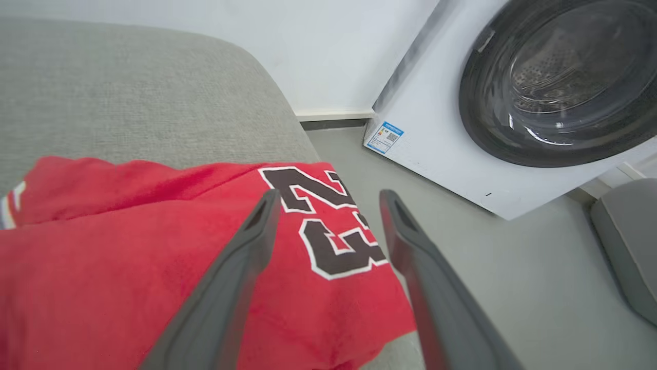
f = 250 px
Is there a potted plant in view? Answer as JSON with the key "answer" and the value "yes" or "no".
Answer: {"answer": "no"}
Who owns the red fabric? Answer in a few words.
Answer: Can't tell from the photo.
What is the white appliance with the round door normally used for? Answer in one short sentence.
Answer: It is normally used for washing clothes.
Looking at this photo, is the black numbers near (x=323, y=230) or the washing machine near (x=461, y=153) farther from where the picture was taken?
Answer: the washing machine
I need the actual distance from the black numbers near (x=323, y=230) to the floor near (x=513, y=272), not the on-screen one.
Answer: 93.6 centimeters
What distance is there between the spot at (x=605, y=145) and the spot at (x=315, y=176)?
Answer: 80.6 centimeters
